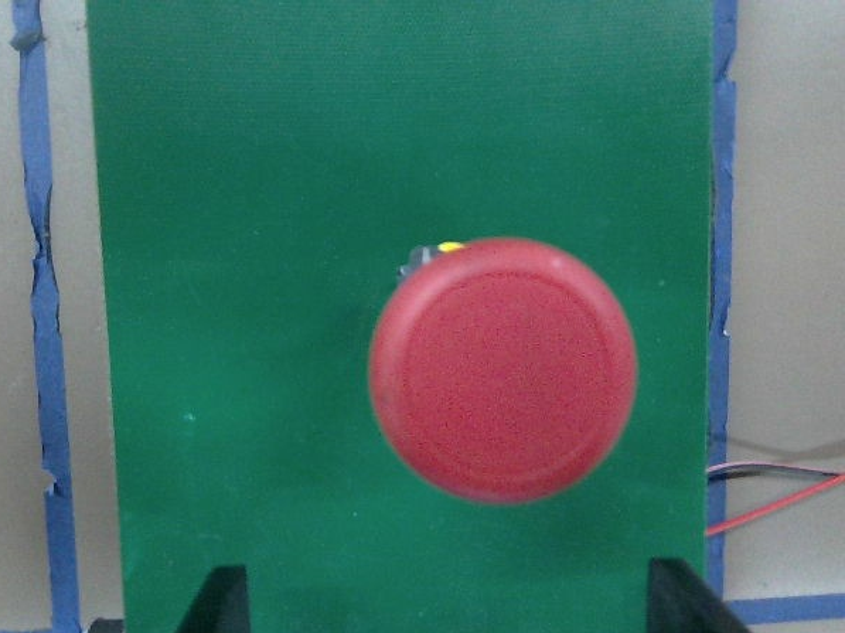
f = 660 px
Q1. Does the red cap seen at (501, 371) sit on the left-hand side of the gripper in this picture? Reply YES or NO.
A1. NO

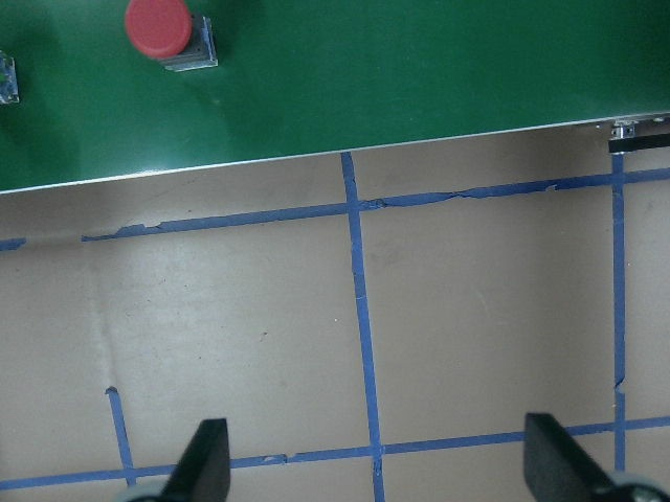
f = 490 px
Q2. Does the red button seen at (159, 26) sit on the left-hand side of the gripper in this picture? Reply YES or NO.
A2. YES

